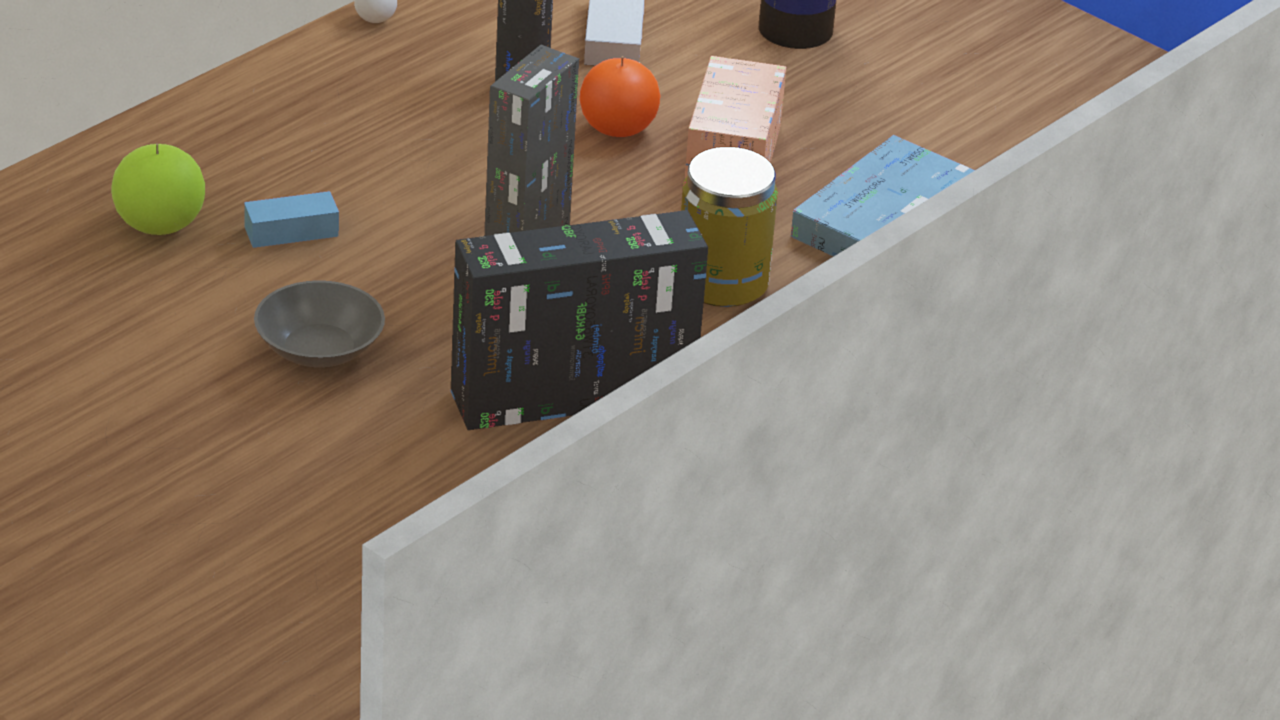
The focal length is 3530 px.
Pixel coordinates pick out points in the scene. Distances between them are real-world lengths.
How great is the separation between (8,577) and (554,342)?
1.629 feet

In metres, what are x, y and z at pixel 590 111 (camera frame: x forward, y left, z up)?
(3.355, 0.047, 0.236)

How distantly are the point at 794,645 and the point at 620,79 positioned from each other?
0.822 metres

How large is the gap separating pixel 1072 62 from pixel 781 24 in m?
0.296

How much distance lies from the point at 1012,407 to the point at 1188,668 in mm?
626

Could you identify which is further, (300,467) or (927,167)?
(927,167)

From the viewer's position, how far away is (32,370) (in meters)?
3.039

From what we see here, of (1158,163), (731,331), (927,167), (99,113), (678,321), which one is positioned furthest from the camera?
(99,113)

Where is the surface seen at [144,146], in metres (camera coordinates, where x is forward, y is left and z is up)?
(3.198, 0.448, 0.193)

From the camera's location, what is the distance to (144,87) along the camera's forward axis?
5.042m

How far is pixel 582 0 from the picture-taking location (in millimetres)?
3586

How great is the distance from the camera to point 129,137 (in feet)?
10.950

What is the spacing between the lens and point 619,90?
3340mm

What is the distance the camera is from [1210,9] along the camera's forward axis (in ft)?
11.519

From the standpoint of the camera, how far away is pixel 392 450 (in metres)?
2.979

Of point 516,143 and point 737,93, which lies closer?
point 516,143

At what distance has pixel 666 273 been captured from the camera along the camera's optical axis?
297.0cm

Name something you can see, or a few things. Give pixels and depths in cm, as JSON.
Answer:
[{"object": "box", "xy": [532, 144], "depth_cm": 311.5}]
